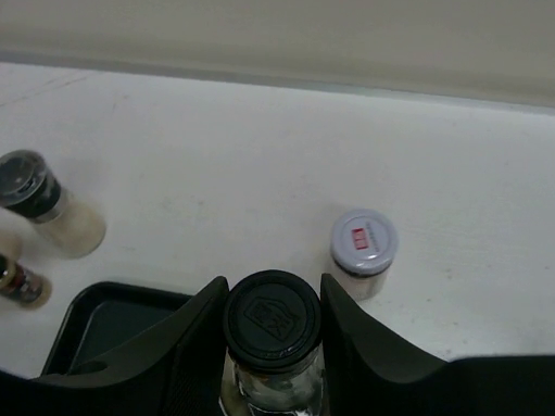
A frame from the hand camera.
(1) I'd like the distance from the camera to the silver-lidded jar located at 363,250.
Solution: 381mm
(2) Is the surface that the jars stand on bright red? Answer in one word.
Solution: No
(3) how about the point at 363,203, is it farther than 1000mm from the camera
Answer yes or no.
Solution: No
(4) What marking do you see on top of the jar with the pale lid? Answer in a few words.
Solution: A small red label
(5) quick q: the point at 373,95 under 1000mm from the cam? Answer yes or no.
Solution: Yes
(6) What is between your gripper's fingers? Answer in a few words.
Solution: A black-capped clear container
